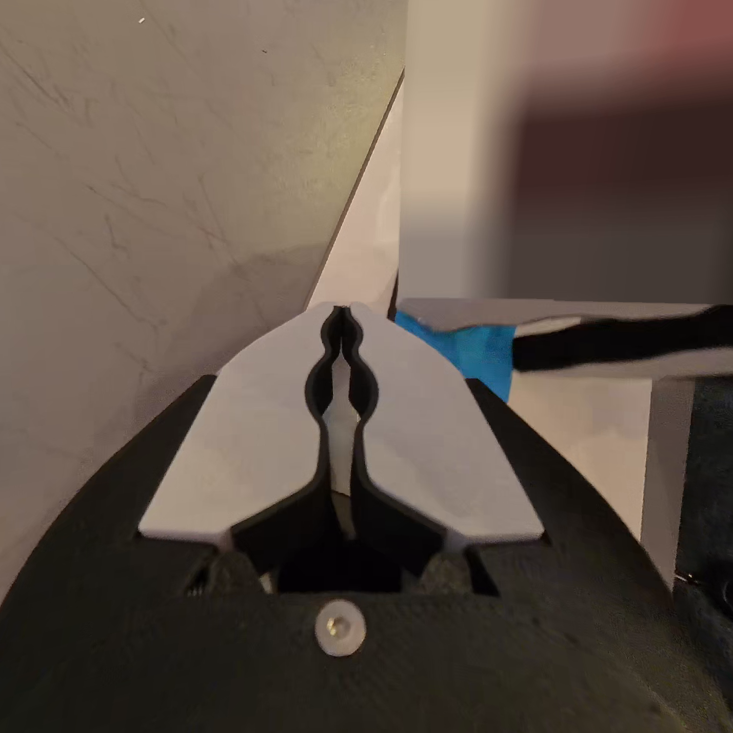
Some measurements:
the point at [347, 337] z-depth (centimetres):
12
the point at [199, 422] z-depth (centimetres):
8
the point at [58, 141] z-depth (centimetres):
10
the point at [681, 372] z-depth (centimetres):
13
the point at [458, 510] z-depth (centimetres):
7
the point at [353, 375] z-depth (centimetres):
10
